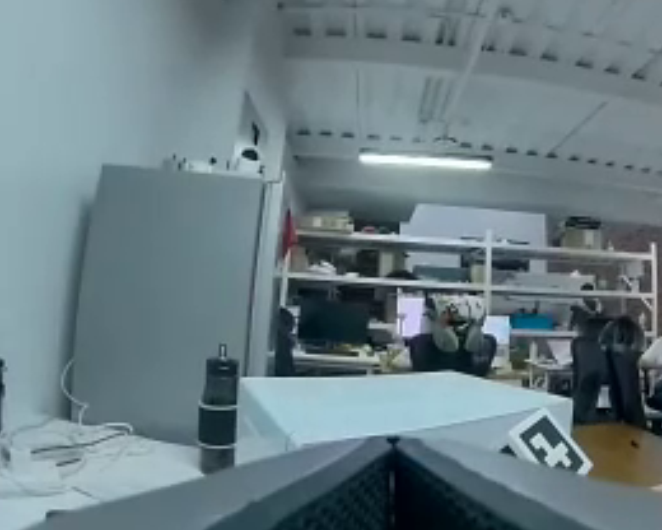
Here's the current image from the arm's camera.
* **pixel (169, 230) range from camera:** 1.05 m.
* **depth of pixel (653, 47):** 1.74 m.
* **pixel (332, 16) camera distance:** 2.17 m.
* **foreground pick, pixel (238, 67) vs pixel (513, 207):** Pixel (238, 67).
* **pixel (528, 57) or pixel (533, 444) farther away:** Pixel (528, 57).
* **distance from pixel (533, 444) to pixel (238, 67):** 1.98 m.
